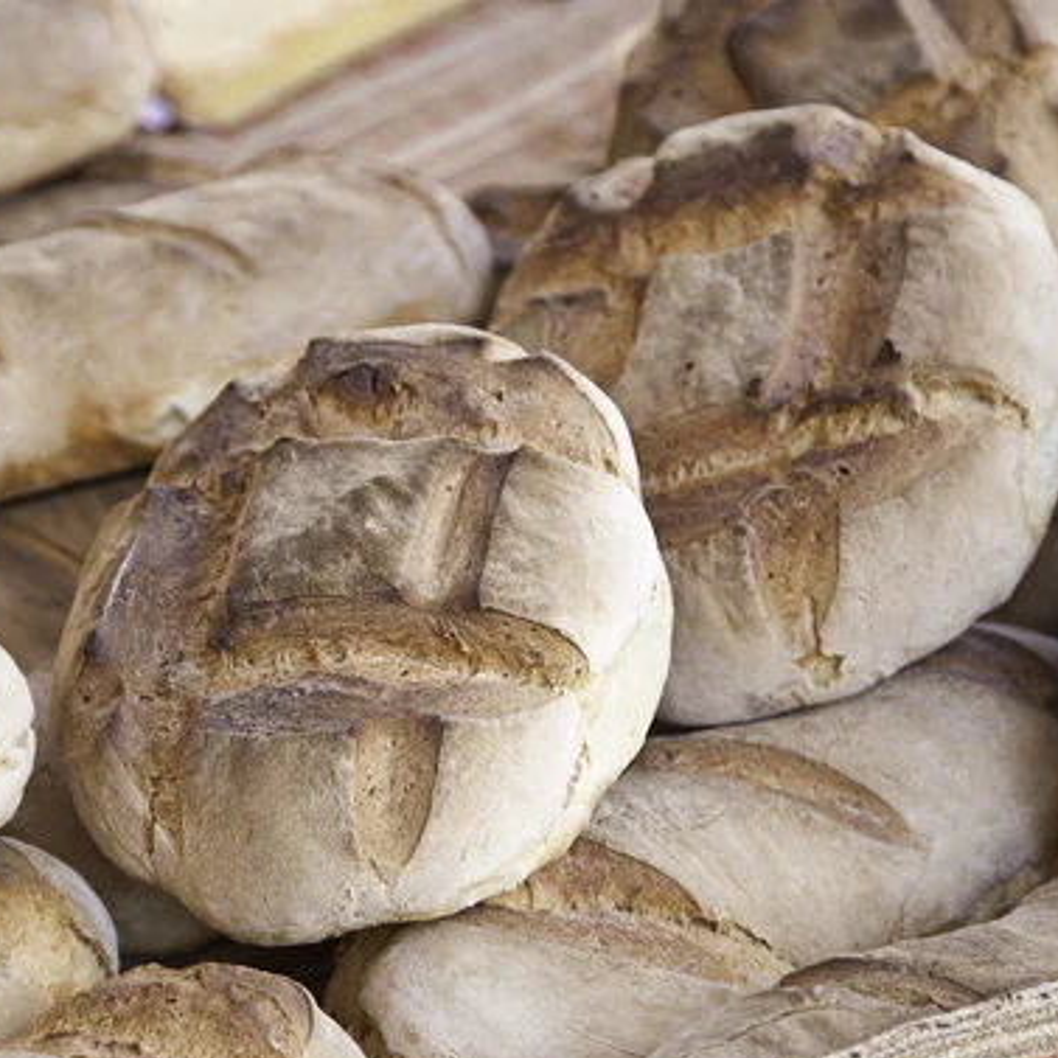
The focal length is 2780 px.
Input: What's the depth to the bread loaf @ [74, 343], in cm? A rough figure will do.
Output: 120 centimeters
